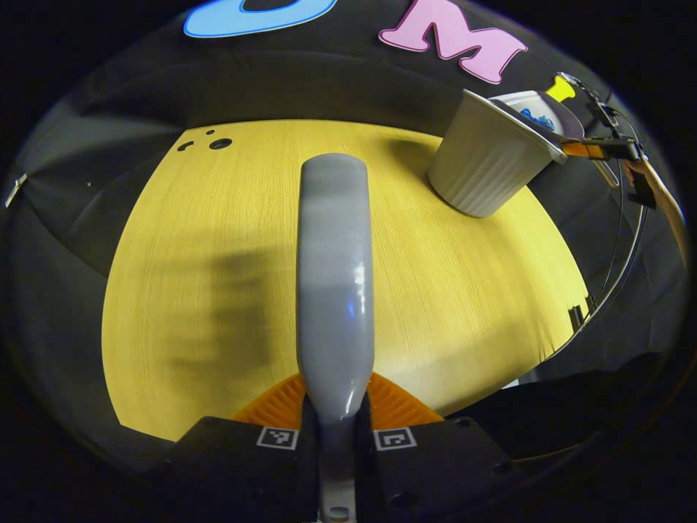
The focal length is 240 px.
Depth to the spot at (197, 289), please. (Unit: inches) The spot at (197, 289) sits about 10.6 in away.
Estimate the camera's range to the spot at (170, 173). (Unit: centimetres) The spot at (170, 173) sits about 36.4 cm away.
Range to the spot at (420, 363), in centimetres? I'd say 28.0 cm.
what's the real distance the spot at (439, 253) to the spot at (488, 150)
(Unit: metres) Close to 0.230 m.
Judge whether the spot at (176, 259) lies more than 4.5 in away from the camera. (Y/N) Y.
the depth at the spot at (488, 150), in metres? Its depth is about 0.302 m.
